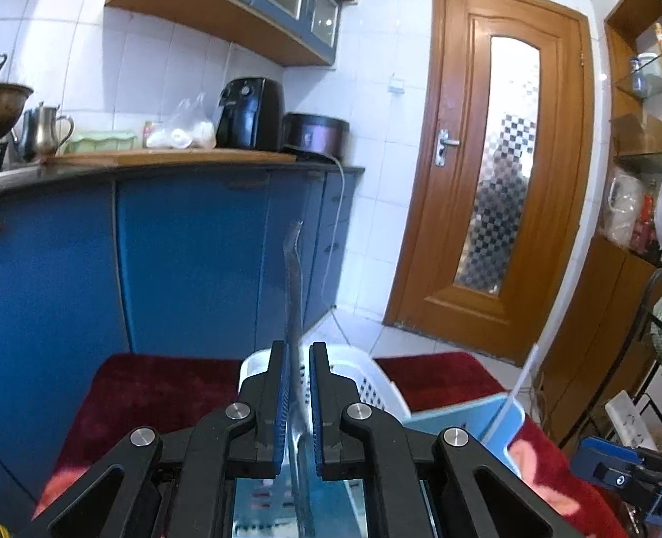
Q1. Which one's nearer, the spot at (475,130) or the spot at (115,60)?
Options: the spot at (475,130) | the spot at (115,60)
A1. the spot at (115,60)

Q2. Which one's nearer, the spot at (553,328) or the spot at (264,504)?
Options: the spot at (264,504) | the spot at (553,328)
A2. the spot at (264,504)

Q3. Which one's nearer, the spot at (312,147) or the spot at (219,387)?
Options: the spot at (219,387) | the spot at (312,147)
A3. the spot at (219,387)

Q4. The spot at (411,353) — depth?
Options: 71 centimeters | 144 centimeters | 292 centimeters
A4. 144 centimeters

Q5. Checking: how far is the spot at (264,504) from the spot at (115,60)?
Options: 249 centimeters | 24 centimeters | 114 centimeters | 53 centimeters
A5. 114 centimeters

